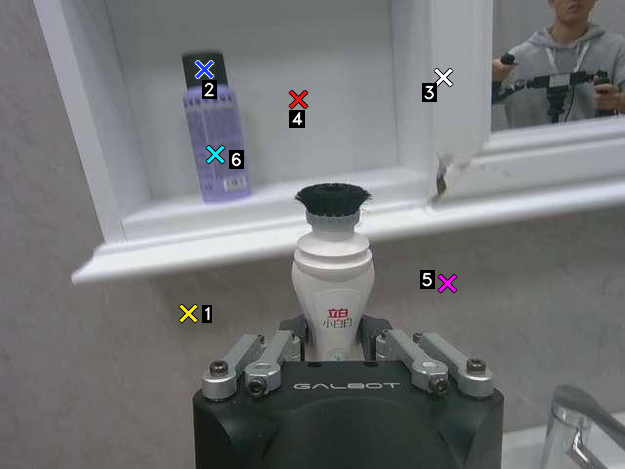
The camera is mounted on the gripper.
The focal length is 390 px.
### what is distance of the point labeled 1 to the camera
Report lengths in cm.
around 41.8 centimetres

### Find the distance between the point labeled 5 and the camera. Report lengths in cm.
around 44.2 centimetres

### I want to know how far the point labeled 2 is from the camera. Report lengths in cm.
around 29.6 centimetres

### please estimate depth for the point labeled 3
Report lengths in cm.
around 29.6 centimetres

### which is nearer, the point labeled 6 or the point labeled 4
the point labeled 6

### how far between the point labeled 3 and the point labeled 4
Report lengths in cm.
around 13.8 centimetres

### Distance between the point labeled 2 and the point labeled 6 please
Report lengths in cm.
around 6.5 centimetres

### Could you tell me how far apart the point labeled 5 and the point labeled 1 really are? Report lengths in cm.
around 29.3 centimetres

